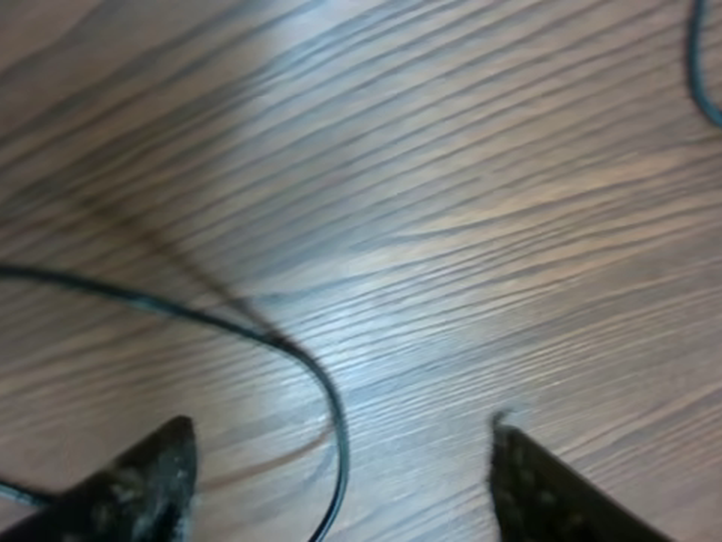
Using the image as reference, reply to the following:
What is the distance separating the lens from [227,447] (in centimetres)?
23.8

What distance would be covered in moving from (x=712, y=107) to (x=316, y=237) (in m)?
0.180

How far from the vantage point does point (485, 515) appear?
0.307 meters

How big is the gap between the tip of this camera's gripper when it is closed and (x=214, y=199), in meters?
0.120

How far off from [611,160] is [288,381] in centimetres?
17.5

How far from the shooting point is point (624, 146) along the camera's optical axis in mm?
213

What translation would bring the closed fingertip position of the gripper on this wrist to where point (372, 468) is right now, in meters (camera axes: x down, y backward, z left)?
(0.074, -0.171, -0.009)

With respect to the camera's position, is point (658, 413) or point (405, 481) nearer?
point (405, 481)

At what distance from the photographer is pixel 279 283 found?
0.205 meters

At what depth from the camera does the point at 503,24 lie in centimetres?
17.9

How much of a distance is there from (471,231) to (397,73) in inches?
2.92

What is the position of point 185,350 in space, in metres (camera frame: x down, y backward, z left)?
(0.034, -0.209, 0.076)

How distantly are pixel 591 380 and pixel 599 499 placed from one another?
232mm

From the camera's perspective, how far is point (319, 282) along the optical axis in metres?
0.209

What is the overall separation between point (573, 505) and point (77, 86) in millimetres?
178

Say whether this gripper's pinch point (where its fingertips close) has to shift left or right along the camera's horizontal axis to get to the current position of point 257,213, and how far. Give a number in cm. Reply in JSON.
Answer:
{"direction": "left", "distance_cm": 3.7}

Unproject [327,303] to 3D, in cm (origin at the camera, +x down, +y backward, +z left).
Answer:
(1.4, -21.4, 1.5)

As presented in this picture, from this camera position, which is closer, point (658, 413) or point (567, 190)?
point (567, 190)

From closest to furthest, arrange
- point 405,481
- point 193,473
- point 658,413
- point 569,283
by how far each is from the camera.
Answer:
point 193,473 → point 569,283 → point 405,481 → point 658,413

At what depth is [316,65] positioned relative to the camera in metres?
0.171

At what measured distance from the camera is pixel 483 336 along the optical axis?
24.2 centimetres

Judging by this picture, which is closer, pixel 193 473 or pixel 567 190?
pixel 193 473

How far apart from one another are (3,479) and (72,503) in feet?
0.700

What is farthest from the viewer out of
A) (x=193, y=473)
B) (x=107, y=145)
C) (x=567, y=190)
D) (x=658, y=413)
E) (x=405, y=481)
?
(x=658, y=413)

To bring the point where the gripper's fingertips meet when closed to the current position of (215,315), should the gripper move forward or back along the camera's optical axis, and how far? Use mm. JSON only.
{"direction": "forward", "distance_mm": 110}

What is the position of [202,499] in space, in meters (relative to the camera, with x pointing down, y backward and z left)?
(0.118, -0.249, 0.082)

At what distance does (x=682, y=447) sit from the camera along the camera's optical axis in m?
0.321
